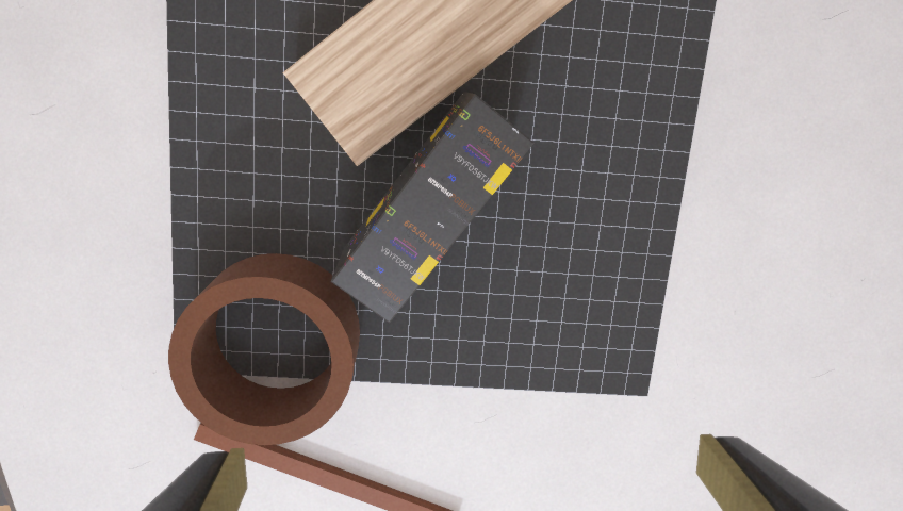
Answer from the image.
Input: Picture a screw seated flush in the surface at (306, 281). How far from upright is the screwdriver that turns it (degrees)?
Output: 90
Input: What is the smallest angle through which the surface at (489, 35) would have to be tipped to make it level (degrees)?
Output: 0
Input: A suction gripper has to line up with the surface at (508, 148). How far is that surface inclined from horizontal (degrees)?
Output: 0
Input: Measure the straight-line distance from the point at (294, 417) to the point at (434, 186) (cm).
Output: 15.9
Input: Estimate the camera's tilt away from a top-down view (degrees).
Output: 15
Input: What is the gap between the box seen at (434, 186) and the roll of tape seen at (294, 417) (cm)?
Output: 1.8
